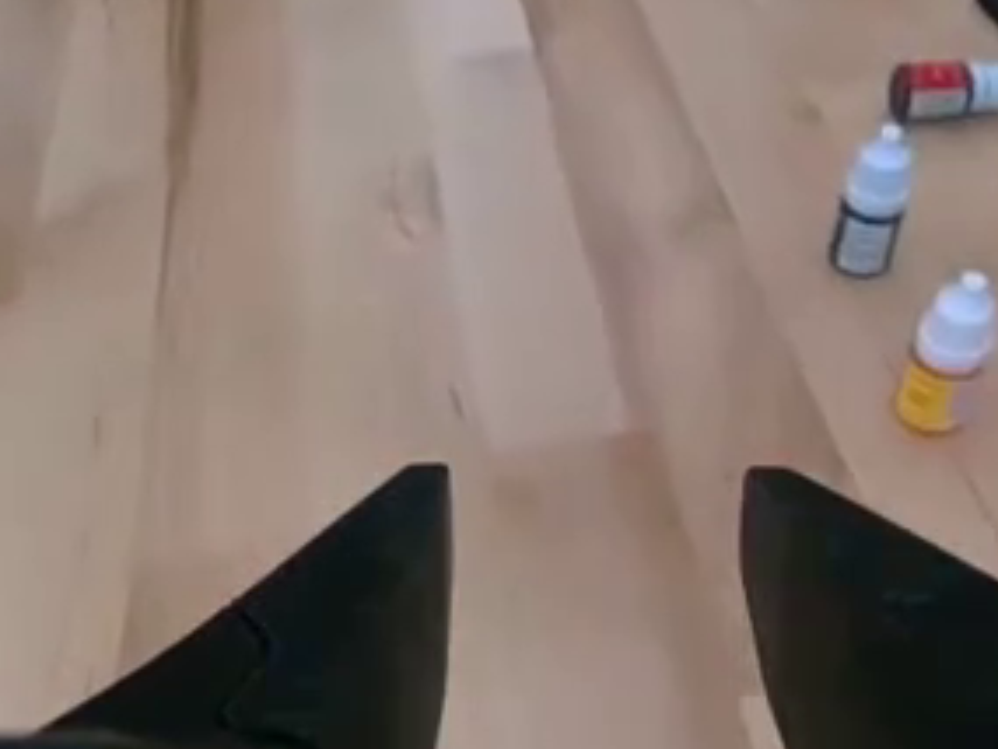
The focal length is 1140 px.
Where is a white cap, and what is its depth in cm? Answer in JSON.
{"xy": [961, 320], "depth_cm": 28.2}
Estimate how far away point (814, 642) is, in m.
0.09
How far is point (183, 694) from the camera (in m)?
0.06
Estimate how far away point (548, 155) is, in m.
0.40
